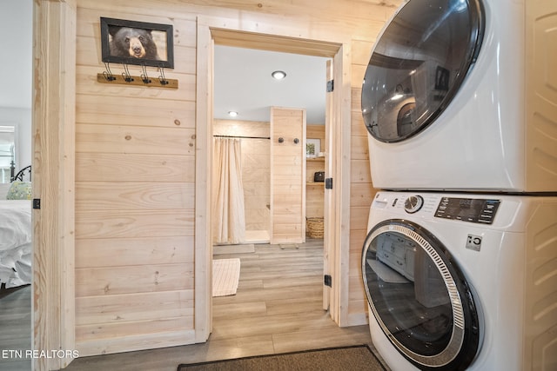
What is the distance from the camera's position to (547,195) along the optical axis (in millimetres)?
594

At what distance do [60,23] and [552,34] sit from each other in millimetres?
1987

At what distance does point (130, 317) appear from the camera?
1.18 metres

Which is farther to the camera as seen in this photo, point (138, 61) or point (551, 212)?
point (138, 61)

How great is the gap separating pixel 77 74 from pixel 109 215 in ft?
2.62

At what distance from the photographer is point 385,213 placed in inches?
36.9

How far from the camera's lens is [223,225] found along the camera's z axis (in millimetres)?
3254

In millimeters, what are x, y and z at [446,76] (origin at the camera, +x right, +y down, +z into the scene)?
(554, -361, 672)

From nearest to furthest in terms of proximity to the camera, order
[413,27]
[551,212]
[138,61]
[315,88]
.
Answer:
[551,212], [413,27], [138,61], [315,88]

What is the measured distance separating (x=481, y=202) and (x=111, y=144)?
1675 millimetres

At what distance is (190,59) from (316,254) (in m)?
2.55

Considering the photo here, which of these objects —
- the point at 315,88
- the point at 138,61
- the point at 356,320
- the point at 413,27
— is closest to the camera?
the point at 413,27

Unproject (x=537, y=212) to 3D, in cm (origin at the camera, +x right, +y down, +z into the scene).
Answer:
(71, 7, 56)

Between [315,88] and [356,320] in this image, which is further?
[315,88]

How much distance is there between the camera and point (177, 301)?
4.00 feet

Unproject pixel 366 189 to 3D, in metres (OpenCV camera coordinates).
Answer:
(0.61, 0.03, 1.41)

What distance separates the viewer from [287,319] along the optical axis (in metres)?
1.47

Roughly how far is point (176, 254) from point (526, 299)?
1.45m

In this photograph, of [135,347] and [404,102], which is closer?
[404,102]

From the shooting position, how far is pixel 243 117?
370cm

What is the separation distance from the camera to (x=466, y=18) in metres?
0.63

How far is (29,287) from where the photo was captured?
6.02ft

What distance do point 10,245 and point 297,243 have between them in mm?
2969
